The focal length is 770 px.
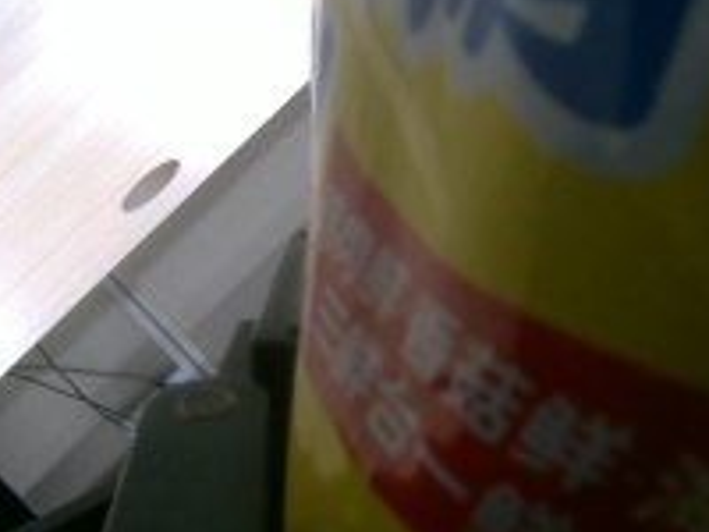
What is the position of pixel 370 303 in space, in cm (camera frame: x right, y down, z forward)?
(0.1, 0.3, 6.3)

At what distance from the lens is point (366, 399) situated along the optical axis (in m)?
0.064

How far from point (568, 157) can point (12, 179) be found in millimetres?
324

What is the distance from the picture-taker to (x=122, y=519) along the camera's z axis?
72 millimetres

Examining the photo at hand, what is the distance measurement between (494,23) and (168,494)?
53 mm

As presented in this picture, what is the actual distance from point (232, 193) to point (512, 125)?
4.286 feet

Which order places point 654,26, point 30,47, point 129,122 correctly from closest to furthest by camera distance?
point 654,26 < point 30,47 < point 129,122

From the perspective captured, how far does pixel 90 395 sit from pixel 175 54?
1.032 m

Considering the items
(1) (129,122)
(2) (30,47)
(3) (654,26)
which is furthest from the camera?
(1) (129,122)

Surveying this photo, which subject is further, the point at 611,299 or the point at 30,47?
the point at 30,47

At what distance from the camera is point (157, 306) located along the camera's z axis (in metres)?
1.315

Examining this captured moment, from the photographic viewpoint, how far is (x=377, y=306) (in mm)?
62

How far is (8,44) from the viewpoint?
0.842 ft

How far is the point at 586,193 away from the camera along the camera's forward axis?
0.050 metres

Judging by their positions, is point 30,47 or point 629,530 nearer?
point 629,530

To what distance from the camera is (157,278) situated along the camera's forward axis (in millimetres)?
1311

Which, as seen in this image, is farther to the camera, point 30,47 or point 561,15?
point 30,47

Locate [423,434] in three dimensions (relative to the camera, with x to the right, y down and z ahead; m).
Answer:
(0.005, 0.013, 0.060)

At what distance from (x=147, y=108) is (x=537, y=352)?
0.353 meters

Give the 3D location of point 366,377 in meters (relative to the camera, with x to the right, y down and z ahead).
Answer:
(0.001, 0.009, 0.064)

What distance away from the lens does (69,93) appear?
0.310 m

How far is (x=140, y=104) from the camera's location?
36.8 cm
